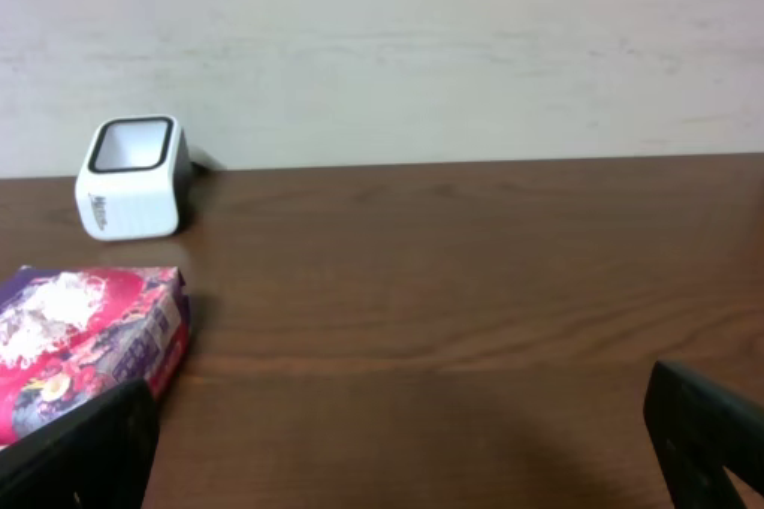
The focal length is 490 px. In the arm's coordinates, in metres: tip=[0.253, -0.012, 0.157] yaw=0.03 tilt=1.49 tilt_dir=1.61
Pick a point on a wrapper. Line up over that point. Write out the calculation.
Wrapper: pixel (71, 331)
Spot straight below the gripper: below the picture
Offset right in the picture ≈ -0.186 m
Offset up in the picture ≈ 0.145 m
Picture right, in the arm's axes = (cos(yaw), sin(yaw)) = (cos(0.03), sin(0.03)) = (1.000, 0.030)
Picture up, in the arm's axes = (-sin(yaw), cos(yaw)) = (-0.030, 1.000)
Move = offset right · picture right + offset up · picture up = -0.186 · (1.000, 0.030) + 0.145 · (-0.030, 1.000) = (-0.190, 0.139) m
Target = tip + move = (0.253, -0.012) + (-0.190, 0.139) = (0.063, 0.127) m
Distance to move = √((-0.190)² + 0.139²) = 0.235 m
Lined up before moving (within 0.02 m)? 0.235 ≥ 0.02, so no
